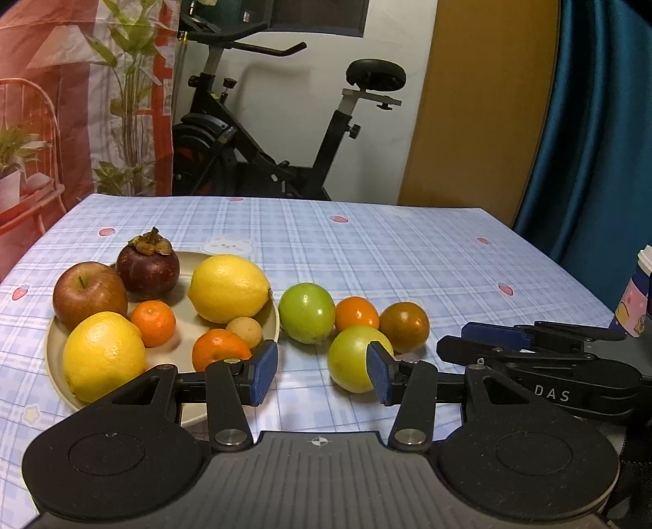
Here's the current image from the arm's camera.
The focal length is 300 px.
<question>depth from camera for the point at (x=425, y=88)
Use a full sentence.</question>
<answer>The point at (x=425, y=88) has a depth from the camera of 569mm.</answer>
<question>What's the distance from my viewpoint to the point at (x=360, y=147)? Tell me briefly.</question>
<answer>The point at (x=360, y=147) lies at roughly 1252mm from the camera.</answer>
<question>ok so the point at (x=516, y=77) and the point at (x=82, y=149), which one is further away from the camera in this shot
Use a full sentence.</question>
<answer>Of the point at (x=516, y=77) and the point at (x=82, y=149), the more remote from the camera is the point at (x=82, y=149).</answer>
